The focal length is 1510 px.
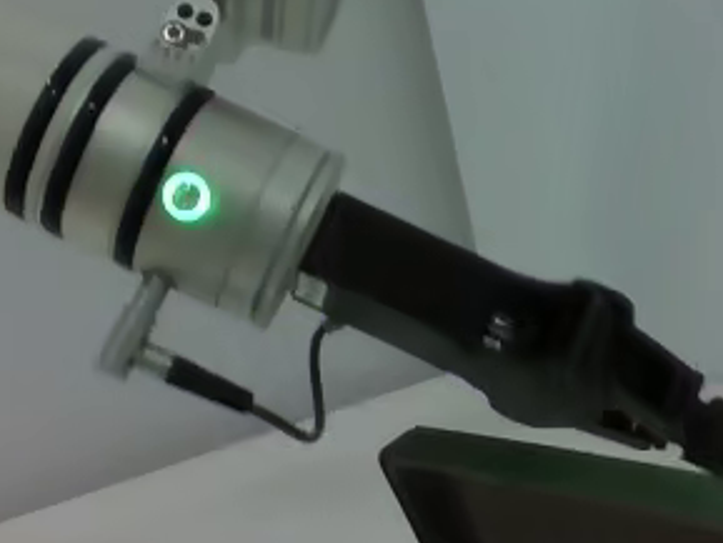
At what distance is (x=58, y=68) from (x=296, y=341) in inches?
21.26

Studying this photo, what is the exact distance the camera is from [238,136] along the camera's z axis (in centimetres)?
42.3

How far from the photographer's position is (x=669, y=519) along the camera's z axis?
382 millimetres

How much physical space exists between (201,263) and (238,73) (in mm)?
509

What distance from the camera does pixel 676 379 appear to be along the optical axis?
42.9 cm

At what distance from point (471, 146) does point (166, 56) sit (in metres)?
0.550

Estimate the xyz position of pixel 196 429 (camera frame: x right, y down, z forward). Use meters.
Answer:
(-0.098, 0.094, 0.915)

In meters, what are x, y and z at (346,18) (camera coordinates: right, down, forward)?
(-0.010, -0.161, 0.957)

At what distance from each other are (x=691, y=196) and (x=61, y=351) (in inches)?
14.21

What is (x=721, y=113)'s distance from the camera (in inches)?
30.25

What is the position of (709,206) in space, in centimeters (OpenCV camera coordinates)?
(18.4, -3.4, 79.6)

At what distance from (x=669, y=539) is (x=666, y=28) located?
1.490 ft

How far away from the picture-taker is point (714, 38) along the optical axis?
75.6cm

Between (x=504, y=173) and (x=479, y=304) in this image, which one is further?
(x=504, y=173)

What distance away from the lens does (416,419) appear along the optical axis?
89.7 centimetres

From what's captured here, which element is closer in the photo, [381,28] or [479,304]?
[479,304]

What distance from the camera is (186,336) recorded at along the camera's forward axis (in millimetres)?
909

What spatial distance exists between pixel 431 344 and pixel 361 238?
35 mm

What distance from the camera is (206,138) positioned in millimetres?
420

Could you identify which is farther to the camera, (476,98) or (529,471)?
(476,98)

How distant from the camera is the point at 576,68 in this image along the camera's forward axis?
863 mm
